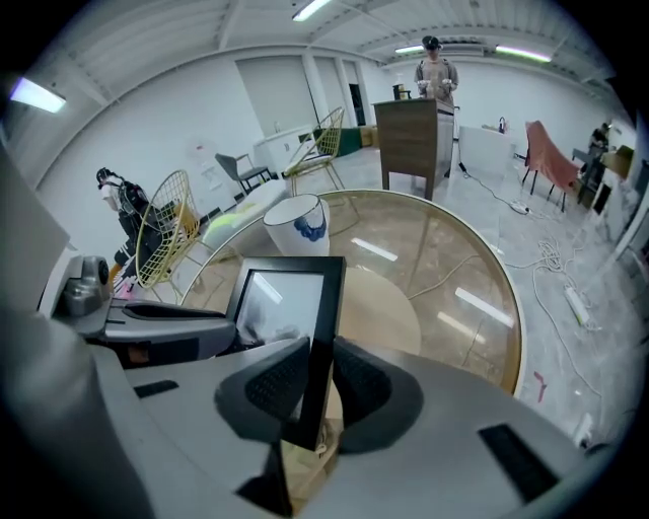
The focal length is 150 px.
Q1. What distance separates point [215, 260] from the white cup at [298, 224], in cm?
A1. approximately 32.5 centimetres

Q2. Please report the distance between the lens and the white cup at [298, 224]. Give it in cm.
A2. approximately 15.9 centimetres

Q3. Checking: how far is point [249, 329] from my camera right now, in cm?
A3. approximately 11.4 centimetres

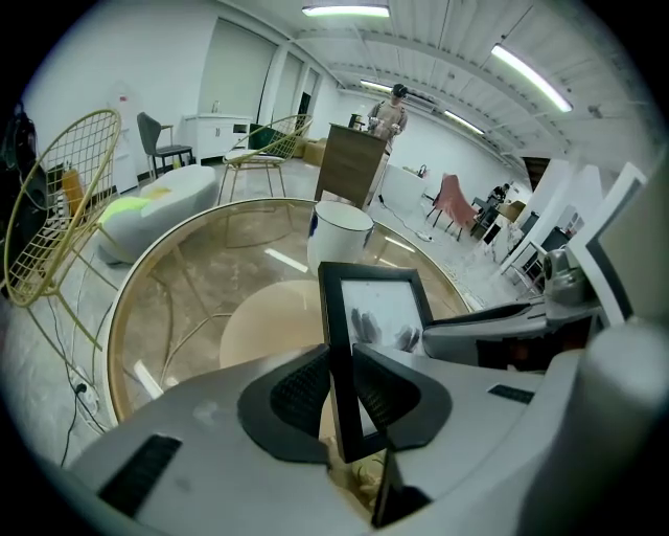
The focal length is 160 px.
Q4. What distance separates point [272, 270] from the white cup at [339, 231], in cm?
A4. approximately 35.9 centimetres

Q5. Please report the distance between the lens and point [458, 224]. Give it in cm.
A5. approximately 210.1 centimetres

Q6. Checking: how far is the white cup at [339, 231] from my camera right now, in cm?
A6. approximately 15.8 centimetres

